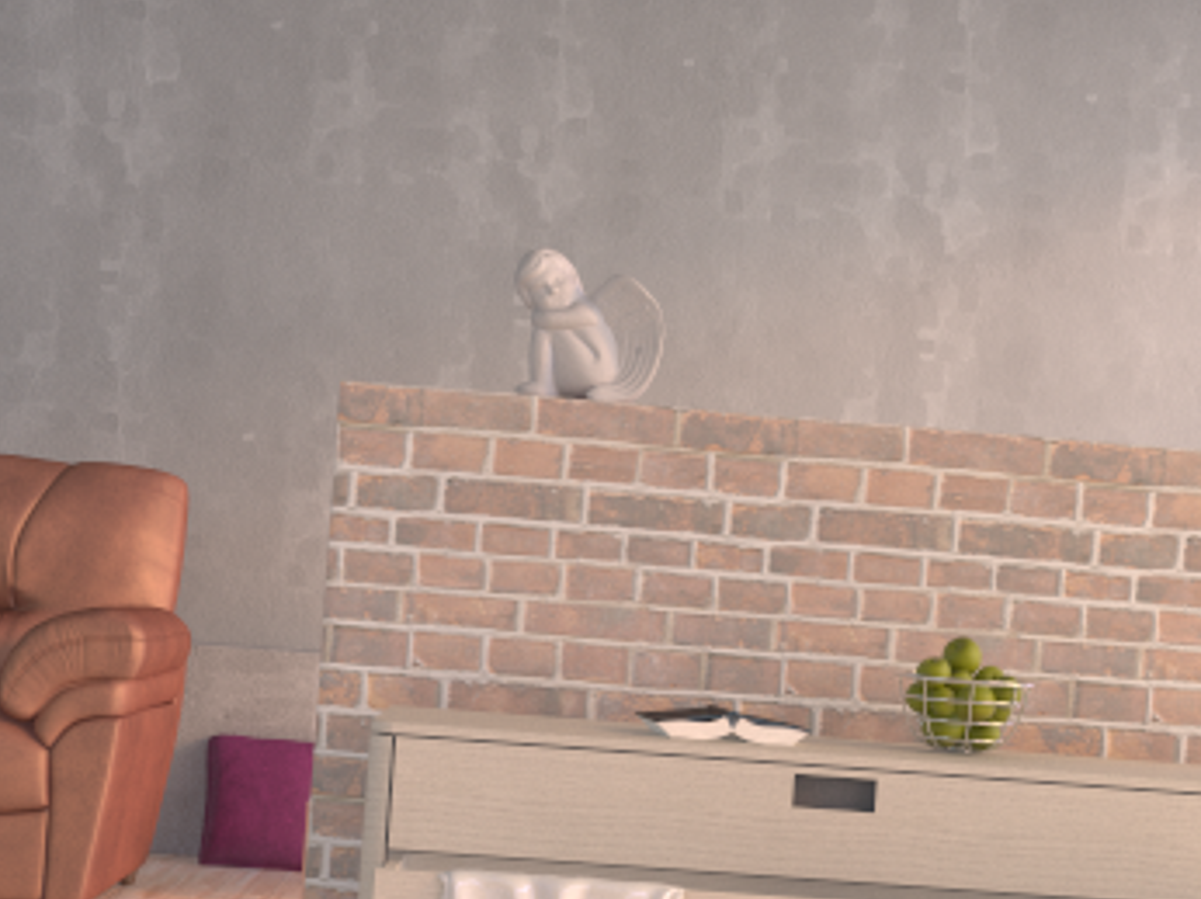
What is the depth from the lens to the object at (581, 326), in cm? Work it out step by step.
Edge pixels: (555, 249), (555, 396)
True span parallel to the image plane ≈ 21.1 cm
Span in pixels = 396 - 249 = 147 px
Focal length ≈ 3080 px
Distance = focal length × true span / span in pixels = 3080 × 21.1 / 147 = 442.1 cm
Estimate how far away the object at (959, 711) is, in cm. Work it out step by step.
Edge pixels: (904, 692), (1028, 692)
True span parallel to the image plane ≈ 16.7 cm
Span in pixels = 1028 - 904 = 124 px
Distance = focal length × true span / span in pixels = 3080 × 16.7 / 124 = 414.8 cm
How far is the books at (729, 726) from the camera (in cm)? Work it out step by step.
Edge pixels: (649, 722), (808, 732)
True span parallel to the image plane ≈ 21.1 cm
Span in pixels = √((808 - 649)² + (732 - 722)²) = 159 px
Distance = focal length × true span / span in pixels = 3080 × 21.1 / 159 = 408.7 cm
